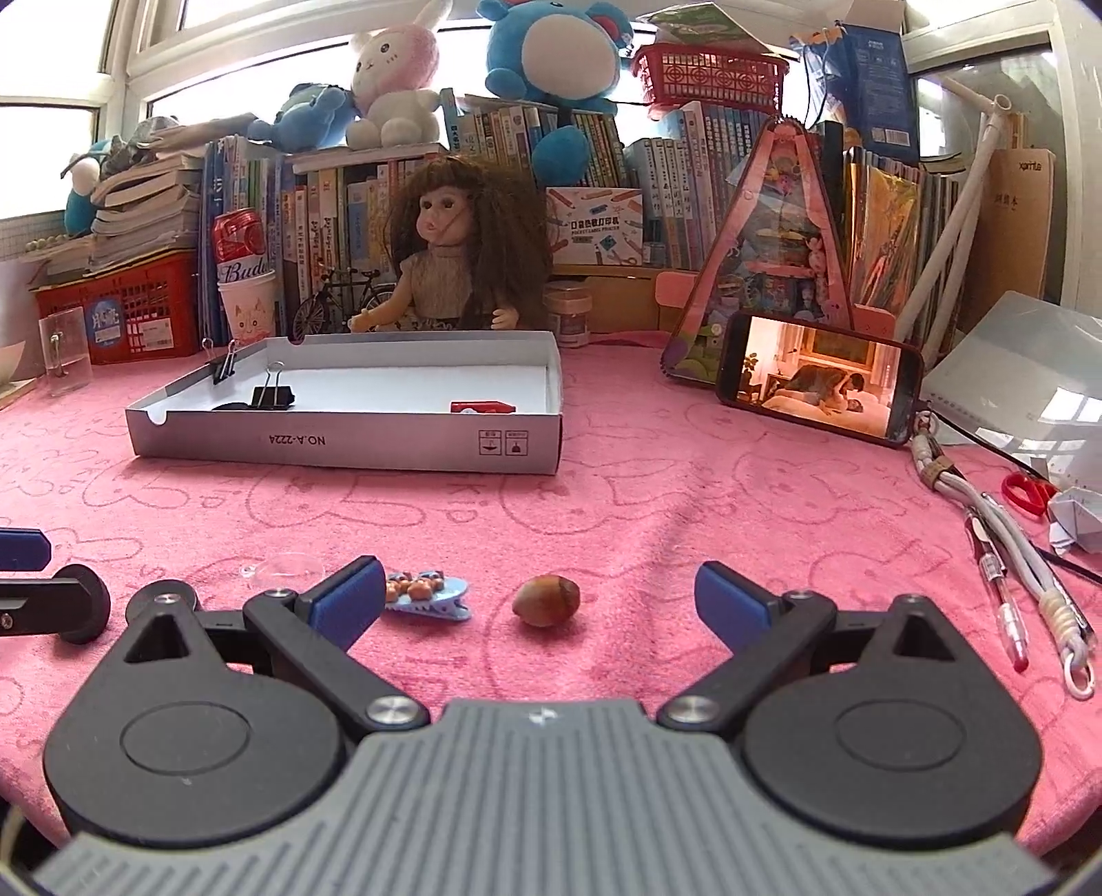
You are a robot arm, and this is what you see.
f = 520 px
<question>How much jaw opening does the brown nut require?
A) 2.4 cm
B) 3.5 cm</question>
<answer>A</answer>
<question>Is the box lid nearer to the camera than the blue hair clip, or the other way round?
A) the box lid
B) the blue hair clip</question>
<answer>B</answer>
